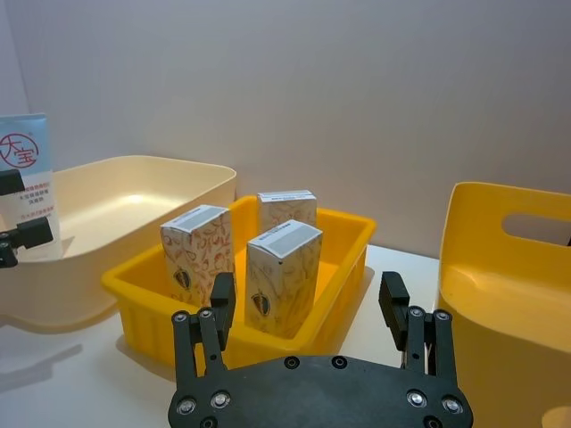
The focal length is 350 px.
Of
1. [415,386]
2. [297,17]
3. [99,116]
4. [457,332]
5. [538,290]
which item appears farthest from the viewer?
[99,116]

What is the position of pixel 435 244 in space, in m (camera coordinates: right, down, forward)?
(0.205, 0.043, 0.481)

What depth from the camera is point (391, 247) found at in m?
0.510

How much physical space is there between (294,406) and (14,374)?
0.290 m

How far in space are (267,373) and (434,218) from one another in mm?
411

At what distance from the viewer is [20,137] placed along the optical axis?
0.384m

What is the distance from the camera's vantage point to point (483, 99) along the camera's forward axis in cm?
40.0

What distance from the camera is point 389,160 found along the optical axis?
468mm

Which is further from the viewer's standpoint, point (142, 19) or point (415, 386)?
point (142, 19)

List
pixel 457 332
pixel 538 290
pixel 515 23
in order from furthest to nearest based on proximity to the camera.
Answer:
pixel 538 290 > pixel 515 23 > pixel 457 332

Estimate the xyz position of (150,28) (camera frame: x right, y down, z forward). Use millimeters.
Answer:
(-216, -294, 550)

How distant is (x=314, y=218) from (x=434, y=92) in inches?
8.38

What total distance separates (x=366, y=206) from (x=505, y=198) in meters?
0.172

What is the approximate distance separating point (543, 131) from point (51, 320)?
1.771ft

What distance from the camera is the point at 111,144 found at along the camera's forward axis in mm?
685

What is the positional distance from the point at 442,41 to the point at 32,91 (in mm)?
793

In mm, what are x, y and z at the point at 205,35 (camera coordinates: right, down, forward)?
(-120, -264, 515)

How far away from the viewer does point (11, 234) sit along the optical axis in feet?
0.773

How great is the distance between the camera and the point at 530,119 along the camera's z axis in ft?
1.274

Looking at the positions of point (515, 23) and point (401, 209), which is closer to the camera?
point (515, 23)

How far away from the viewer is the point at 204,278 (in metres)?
0.318

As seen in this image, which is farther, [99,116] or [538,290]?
[99,116]

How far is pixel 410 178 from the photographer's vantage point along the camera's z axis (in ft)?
1.525
